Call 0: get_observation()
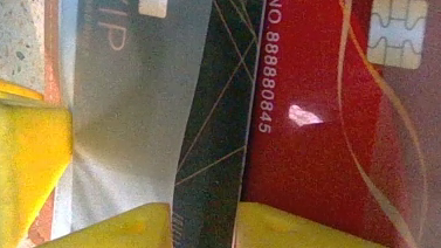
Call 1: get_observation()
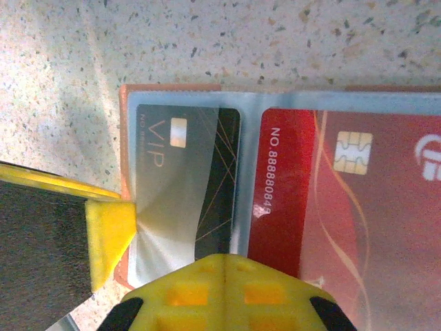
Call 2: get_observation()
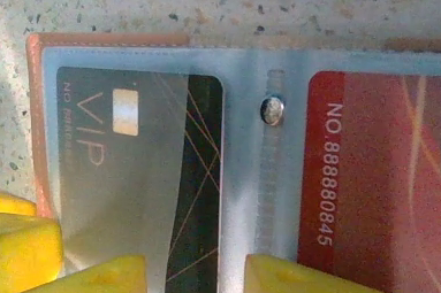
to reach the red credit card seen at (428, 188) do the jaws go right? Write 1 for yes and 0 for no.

1

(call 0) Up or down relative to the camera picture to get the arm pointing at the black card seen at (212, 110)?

I'd say up.

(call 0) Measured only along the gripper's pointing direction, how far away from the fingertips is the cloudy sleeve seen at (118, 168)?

20 mm.

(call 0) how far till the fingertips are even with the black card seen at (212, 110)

Estimated 11 mm.

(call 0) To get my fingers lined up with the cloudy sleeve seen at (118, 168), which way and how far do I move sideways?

Probably 20 mm to the left.

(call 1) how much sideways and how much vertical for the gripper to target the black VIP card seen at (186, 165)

The offset is 15 mm to the left and 27 mm up.

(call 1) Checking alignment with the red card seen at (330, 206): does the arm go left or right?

Right!

